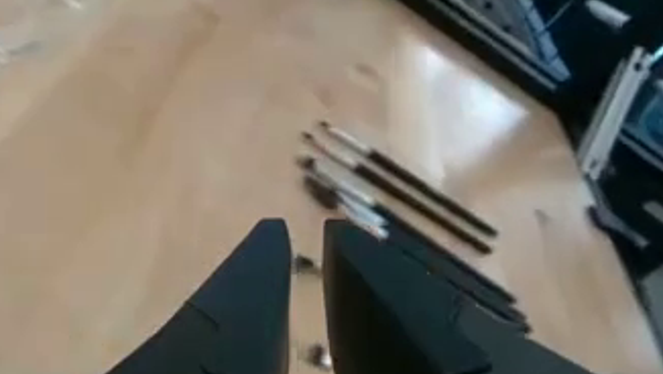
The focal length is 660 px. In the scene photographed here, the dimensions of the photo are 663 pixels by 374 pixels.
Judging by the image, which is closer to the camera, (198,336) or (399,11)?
(198,336)

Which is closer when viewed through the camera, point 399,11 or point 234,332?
point 234,332

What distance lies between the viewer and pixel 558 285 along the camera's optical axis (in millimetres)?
469

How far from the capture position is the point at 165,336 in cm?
6.6

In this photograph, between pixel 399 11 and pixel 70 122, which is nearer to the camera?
pixel 70 122

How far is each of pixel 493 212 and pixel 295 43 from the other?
0.183 meters

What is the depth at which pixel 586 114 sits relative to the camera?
0.742m

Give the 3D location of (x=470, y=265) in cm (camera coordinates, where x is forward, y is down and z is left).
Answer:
(40.8, 4.5, -8.0)

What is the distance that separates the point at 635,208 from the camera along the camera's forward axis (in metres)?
0.821

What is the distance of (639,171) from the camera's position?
797mm

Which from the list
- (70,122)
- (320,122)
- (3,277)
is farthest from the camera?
(320,122)

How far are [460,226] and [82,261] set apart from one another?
0.263 m

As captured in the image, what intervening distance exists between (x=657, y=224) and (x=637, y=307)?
0.342 meters

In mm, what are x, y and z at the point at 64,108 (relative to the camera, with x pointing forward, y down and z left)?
(280, -35, 119)

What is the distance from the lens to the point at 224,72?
0.387 m

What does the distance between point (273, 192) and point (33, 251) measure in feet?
0.451

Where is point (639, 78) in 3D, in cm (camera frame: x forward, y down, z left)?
(71.4, -11.3, -31.1)

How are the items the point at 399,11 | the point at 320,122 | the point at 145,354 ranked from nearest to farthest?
the point at 145,354, the point at 320,122, the point at 399,11

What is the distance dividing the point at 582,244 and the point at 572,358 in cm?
15.1

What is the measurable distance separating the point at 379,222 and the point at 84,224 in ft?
0.562

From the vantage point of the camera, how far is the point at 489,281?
1.335 ft

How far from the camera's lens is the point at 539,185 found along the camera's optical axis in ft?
1.907

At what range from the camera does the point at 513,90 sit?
736mm
